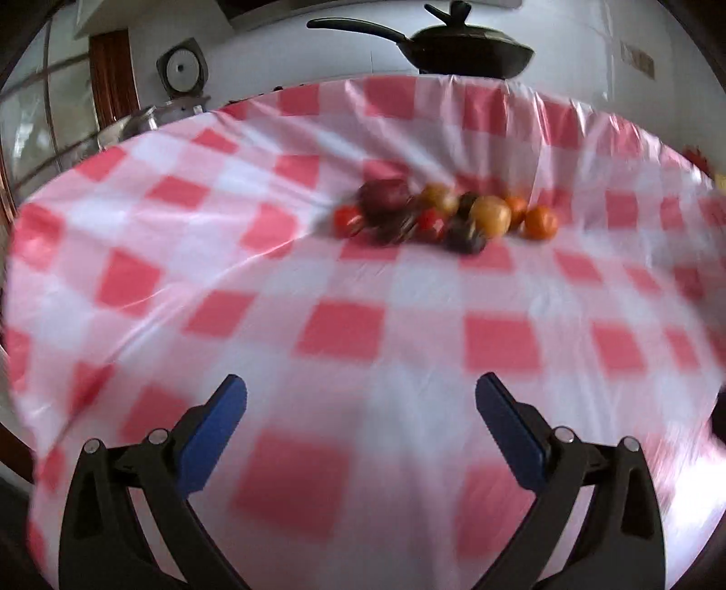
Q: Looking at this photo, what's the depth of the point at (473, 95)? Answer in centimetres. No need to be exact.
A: 22 cm
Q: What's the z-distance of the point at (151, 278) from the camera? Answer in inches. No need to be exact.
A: 8 in
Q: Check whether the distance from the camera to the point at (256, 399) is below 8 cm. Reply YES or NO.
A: NO
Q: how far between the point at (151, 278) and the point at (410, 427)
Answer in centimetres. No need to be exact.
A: 24 cm
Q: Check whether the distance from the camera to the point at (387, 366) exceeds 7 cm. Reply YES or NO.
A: YES
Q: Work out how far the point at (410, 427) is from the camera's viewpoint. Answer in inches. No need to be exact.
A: 5 in
